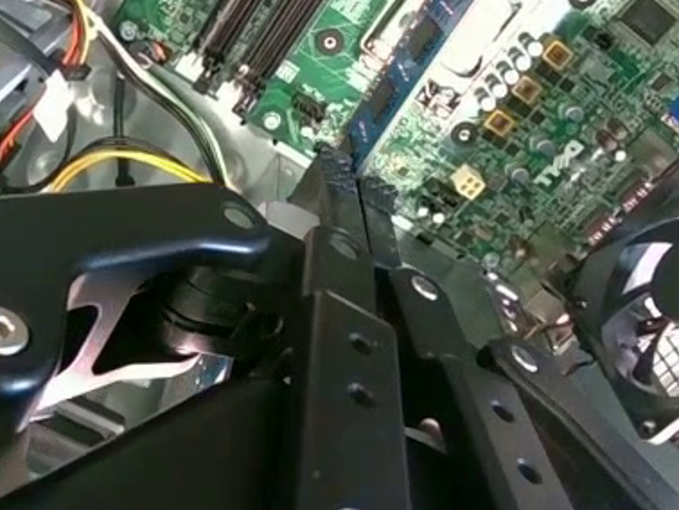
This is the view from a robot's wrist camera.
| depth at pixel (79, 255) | 8.8cm |
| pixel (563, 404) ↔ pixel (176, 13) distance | 23.9cm |
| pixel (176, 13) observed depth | 29.2cm |
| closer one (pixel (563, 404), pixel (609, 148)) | pixel (563, 404) |
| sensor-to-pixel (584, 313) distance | 29.5cm |
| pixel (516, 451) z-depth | 8.7cm |
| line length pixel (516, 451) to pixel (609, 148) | 27.1cm |
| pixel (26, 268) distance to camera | 8.1cm |
